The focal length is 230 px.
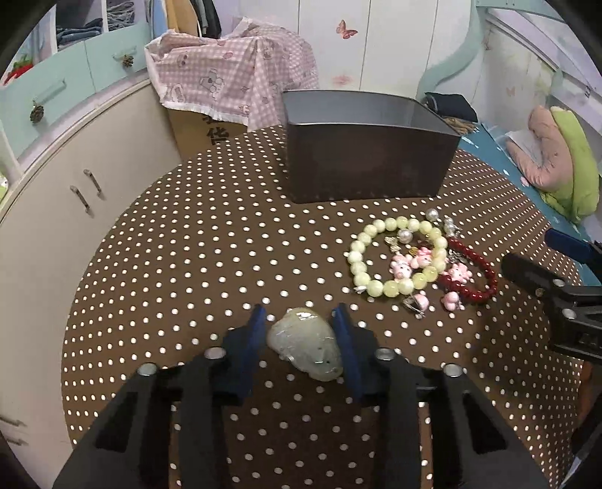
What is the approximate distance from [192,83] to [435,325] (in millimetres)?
948

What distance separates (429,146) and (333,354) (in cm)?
16.2

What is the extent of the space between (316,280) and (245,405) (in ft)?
0.28

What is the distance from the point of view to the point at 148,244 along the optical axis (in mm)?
163

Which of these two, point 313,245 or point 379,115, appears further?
point 379,115

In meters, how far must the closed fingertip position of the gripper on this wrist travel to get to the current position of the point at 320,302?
0.01

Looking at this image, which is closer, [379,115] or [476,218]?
[476,218]

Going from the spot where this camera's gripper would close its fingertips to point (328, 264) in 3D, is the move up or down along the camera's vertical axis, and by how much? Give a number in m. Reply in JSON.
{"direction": "up", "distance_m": 0.027}

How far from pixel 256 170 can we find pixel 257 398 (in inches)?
7.69

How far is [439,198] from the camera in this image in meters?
0.20

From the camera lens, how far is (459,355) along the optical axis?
0.11 meters

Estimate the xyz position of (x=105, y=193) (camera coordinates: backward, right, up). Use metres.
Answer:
(-0.535, -0.632, 0.191)

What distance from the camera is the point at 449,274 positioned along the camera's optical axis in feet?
0.46

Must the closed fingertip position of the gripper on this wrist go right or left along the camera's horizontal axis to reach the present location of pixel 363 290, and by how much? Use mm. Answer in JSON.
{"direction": "right", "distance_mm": 36}

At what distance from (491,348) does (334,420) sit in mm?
115

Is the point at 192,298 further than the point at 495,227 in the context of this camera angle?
No

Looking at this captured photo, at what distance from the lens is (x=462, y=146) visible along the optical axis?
88.7cm

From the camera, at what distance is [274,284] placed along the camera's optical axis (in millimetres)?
144

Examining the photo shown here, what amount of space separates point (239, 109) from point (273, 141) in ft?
1.81

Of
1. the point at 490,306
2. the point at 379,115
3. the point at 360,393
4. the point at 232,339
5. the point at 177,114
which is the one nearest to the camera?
the point at 360,393

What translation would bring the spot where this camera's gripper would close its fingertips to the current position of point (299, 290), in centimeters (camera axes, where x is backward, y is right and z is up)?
(-1.0, -0.1, 1.1)

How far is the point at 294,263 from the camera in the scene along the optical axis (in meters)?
0.15

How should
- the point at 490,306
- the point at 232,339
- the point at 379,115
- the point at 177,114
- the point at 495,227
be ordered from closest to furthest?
the point at 232,339
the point at 490,306
the point at 495,227
the point at 379,115
the point at 177,114

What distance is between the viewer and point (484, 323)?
0.12m

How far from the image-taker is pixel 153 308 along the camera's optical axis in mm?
131

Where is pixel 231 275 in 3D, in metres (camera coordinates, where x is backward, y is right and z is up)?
(-0.147, -0.046, -0.015)

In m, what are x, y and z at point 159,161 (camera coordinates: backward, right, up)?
(-0.792, -0.596, 0.381)
